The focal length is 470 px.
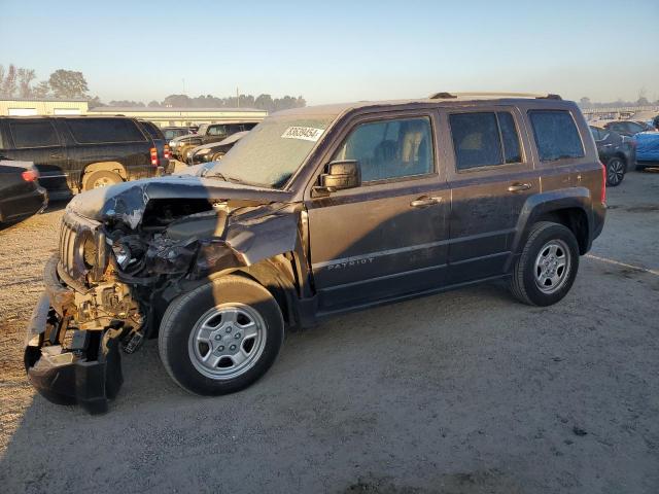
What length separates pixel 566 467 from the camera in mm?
2578

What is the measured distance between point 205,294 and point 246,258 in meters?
0.38

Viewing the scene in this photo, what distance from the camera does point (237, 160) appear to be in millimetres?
4336

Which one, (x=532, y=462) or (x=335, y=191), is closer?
(x=532, y=462)

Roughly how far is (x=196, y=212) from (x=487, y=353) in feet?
8.67

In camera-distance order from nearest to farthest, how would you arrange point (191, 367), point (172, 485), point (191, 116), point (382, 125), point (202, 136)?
point (172, 485)
point (191, 367)
point (382, 125)
point (202, 136)
point (191, 116)

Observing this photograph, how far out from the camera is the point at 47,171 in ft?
32.5

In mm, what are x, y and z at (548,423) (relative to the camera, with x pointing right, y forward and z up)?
(1371, 2959, -1107)

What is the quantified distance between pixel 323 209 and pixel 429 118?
4.22 feet

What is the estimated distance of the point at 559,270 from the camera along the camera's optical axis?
4.80m

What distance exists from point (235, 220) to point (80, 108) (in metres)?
59.6

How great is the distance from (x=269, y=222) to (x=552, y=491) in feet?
7.54

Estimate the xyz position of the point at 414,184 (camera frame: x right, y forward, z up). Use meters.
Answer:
(0.69, 3.86, 0.51)

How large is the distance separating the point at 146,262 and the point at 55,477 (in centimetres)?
135

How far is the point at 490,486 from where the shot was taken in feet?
8.09

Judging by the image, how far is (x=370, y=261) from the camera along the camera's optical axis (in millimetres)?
3752

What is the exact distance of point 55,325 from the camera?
3488mm

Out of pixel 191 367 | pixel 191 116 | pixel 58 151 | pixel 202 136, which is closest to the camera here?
pixel 191 367

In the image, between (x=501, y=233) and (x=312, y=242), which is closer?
(x=312, y=242)

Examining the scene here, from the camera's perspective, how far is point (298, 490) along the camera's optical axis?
2471mm

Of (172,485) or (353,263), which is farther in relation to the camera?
(353,263)

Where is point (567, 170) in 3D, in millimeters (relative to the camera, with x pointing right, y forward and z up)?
(2327, 4609, 749)

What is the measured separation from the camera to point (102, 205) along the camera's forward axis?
11.4ft
